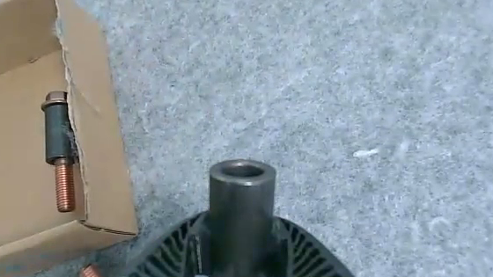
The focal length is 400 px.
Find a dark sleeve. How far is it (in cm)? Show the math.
Location: (239, 203)
Opposite edges: (212, 225), (271, 229)
Apparent span = sqrt((271 - 212)^2 + (229 - 225)^2) = 59 px
Real span: about 1.8 cm
Distance from the camera = focal length * real span / apparent span = 400 * 1.8 / 59 = 12.2 cm
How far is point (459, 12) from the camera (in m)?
0.221
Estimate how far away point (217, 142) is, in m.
0.232
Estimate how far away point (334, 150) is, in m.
0.216
